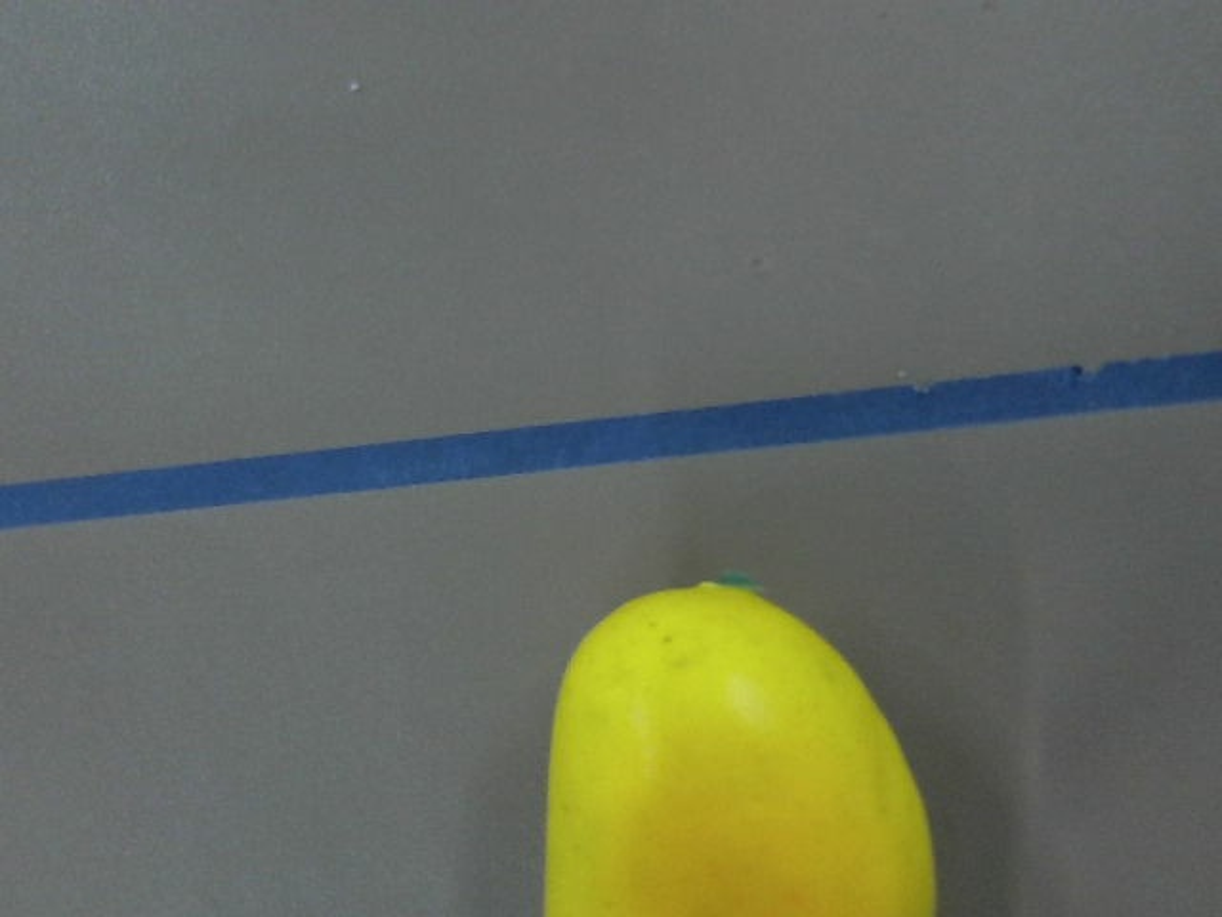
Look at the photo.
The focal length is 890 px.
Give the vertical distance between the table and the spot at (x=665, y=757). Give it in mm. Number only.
47

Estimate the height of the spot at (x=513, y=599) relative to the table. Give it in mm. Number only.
0

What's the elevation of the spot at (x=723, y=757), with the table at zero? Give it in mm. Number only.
48

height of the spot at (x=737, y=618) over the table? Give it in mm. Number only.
38

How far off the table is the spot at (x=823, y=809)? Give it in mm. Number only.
47

